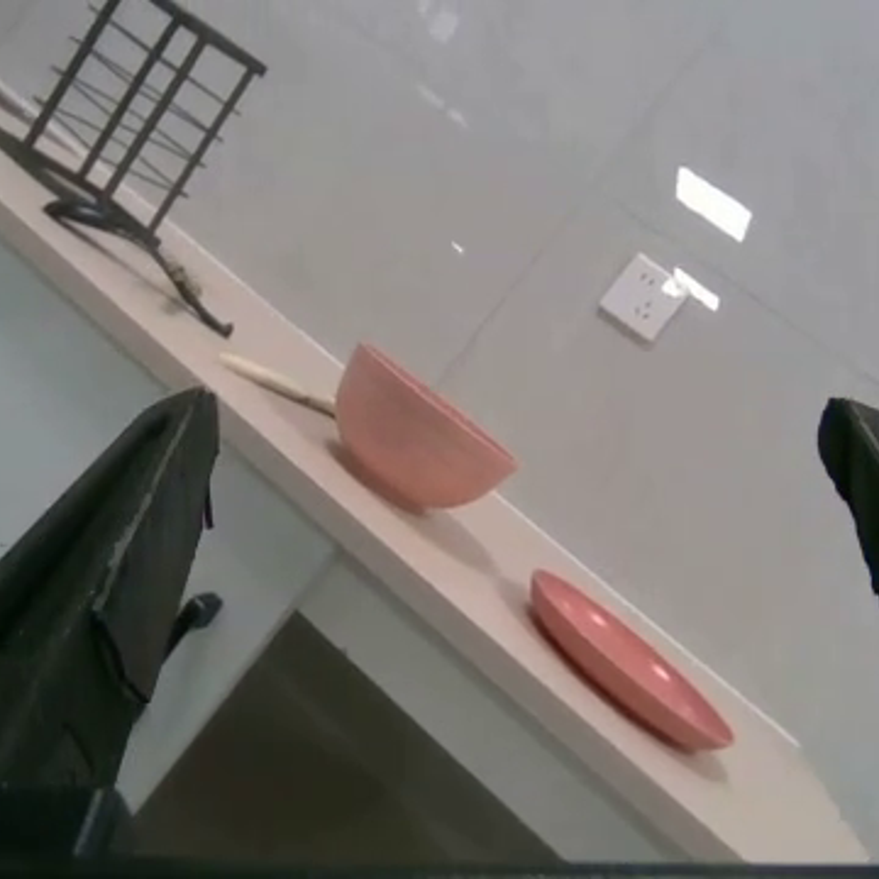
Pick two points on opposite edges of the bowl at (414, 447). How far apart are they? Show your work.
Actual size ≈ 12.1 cm
Edge pixels: (340, 388), (475, 497)
Size in pixels = √((475 - 340)² + (497 - 388)²) = 174 px
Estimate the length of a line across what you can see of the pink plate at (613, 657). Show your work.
Actual size ≈ 15.5 cm
Edge pixels: (533, 586), (715, 748)
Size in pixels = √((715 - 533)² + (748 - 586)²) = 244 px
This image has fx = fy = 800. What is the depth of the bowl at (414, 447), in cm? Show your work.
Depth = focal length × actual size / size in pixels = 800 × 12.1 / 174 = 55.6 cm
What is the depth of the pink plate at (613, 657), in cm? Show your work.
Depth = focal length × actual size / size in pixels = 800 × 15.5 / 244 = 50.8 cm
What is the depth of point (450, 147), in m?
1.08
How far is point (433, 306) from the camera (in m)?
1.08
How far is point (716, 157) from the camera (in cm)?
99.5
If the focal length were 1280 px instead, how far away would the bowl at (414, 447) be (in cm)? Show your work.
Depth = focal length × actual size / size in pixels = 1280 × 12.1 / 174 = 89.0 cm
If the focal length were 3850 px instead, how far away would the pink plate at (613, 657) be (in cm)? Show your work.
Depth = focal length × actual size / size in pixels = 3850 × 15.5 / 244 = 244.6 cm
